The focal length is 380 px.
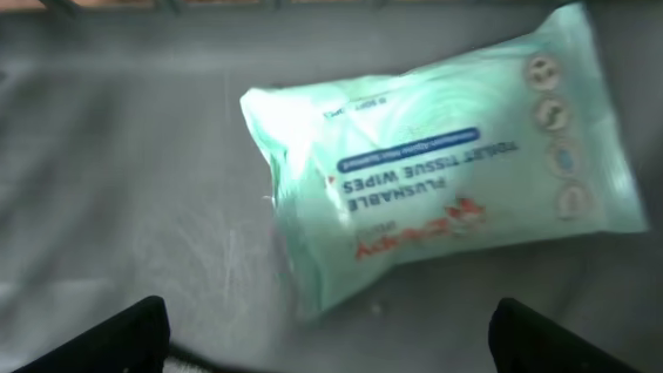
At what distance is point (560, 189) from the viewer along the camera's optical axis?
0.135 meters

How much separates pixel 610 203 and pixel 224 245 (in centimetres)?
14.4

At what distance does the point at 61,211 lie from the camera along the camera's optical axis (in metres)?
0.143

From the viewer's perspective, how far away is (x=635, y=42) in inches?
6.03

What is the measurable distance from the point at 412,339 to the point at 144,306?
105 mm

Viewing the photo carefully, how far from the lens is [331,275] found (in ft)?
0.420

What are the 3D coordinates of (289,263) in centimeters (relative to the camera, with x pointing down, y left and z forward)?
(3.0, 1.6, 14.8)

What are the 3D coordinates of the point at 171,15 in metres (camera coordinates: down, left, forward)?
(-0.061, 0.057, 0.134)

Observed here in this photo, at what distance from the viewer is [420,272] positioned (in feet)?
0.497

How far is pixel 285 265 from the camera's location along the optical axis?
0.148m

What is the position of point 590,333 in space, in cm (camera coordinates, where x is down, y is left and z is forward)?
(6.0, -10.5, 15.4)

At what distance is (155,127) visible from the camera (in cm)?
14.4

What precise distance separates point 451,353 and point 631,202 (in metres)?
0.088

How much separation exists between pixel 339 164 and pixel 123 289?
9.8cm

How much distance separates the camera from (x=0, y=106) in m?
0.140

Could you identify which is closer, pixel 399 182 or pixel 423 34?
pixel 399 182

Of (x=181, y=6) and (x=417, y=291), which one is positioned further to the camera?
(x=417, y=291)

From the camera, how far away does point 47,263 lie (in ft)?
0.471

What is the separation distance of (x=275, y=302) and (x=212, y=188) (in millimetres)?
50

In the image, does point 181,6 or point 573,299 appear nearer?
point 181,6

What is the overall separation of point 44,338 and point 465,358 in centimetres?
16.4
